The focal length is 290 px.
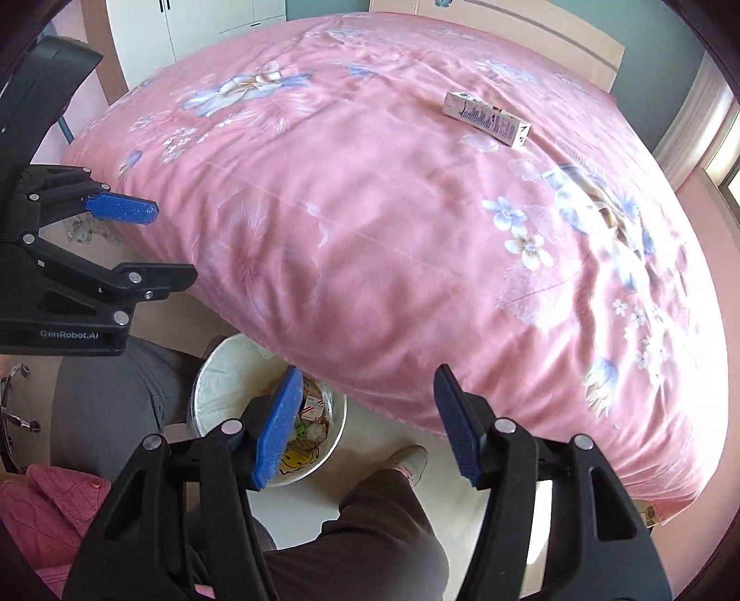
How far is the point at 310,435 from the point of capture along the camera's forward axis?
59.3 centimetres

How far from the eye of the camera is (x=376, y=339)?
0.220 metres

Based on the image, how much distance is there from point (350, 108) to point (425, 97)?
13.9 cm

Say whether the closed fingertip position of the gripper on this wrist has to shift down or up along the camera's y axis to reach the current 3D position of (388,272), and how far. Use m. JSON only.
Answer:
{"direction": "up", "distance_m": 0.059}

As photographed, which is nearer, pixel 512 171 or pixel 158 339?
pixel 512 171

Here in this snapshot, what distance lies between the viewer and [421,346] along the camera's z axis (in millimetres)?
209

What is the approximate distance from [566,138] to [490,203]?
1.169 feet

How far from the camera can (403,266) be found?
21.2 cm

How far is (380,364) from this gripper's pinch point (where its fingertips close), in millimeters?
99

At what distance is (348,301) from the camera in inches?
8.64

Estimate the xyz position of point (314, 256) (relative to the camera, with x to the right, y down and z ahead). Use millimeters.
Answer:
(-42, -37, 222)

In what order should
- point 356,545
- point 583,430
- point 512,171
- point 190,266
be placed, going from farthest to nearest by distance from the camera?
point 512,171, point 356,545, point 583,430, point 190,266

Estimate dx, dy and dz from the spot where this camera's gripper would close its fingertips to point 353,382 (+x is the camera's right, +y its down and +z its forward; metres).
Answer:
(-0.014, 0.039, 0.132)

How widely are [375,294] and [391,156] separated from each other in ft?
0.511

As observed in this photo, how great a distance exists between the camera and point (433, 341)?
0.206 m

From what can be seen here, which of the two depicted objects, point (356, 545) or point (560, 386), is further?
point (356, 545)

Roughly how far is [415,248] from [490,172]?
0.481 ft

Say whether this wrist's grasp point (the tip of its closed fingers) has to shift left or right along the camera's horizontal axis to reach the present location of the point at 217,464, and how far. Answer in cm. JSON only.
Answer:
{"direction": "left", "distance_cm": 4.0}

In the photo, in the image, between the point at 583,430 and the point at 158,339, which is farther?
the point at 158,339

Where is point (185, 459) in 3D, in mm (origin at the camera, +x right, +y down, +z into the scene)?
(-53, 46, 61)

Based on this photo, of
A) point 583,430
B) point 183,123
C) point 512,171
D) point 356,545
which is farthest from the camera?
point 183,123

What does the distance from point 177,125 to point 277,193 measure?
0.951ft

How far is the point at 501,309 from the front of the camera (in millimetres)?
199

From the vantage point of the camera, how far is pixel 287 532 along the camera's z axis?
51.6 cm

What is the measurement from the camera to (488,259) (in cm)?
21.2

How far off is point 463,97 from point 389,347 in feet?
1.162

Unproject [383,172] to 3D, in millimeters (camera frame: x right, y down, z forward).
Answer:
(16, -124, 251)
